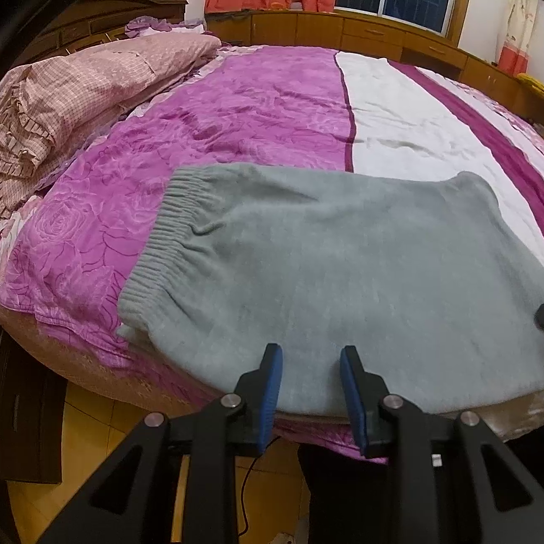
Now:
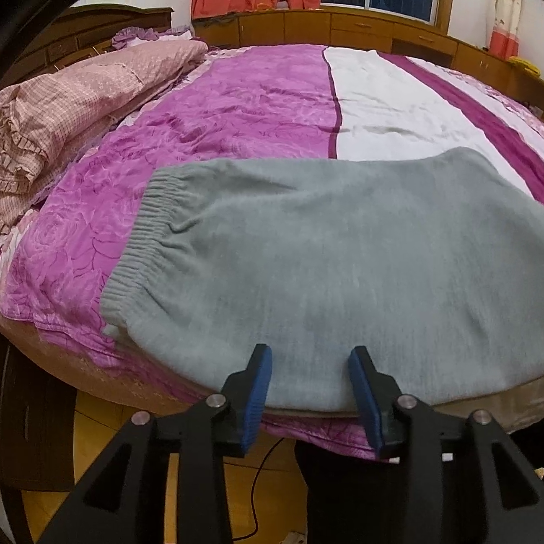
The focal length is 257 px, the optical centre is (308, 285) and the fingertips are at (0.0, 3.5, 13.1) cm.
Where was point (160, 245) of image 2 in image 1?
[182, 246]
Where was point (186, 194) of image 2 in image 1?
[209, 197]
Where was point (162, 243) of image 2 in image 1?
[184, 245]
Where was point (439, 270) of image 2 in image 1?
[451, 288]
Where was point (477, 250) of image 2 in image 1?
[482, 273]
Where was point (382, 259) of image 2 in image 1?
[399, 275]
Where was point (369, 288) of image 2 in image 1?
[388, 303]
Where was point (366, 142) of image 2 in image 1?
[380, 155]
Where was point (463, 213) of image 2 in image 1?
[471, 238]
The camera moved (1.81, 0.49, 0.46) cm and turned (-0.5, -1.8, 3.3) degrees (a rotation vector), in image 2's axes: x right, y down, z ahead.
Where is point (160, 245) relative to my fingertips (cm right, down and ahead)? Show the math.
Same point in image 1: (182, 246)
Lens distortion: too large to triangulate
Depth ≈ 13.5 cm
Right of the camera ≈ -8.9 cm
Down from the camera ≈ -2.4 cm
From the fingertips = (right, down, depth) - fingertips = (-8.9, -2.4, 13.5) - (0.0, 3.5, 13.1) = (-8.9, -5.9, 0.4) cm
Between the fingers? no
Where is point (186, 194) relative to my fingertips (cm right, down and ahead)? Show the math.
Same point in image 1: (209, 197)
Lens distortion: too large to triangulate
Depth ≈ 15.2 cm
Right of the camera ≈ -8.2 cm
Down from the camera ≈ -6.2 cm
From the fingertips = (right, down, depth) - fingertips = (-8.2, -6.2, 15.2) - (0.0, 3.5, 13.1) = (-8.2, -9.7, 2.1) cm
Between the fingers? no
